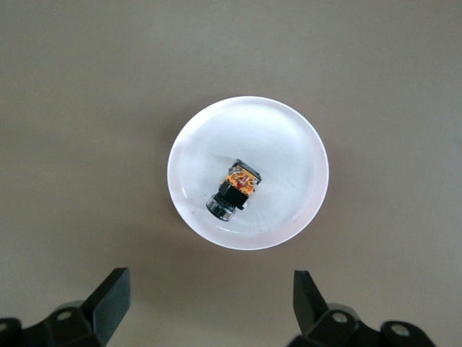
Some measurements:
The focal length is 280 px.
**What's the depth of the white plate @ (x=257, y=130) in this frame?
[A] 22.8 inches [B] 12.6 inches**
[B]

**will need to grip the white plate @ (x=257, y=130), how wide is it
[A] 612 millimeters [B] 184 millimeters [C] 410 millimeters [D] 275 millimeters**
[B]

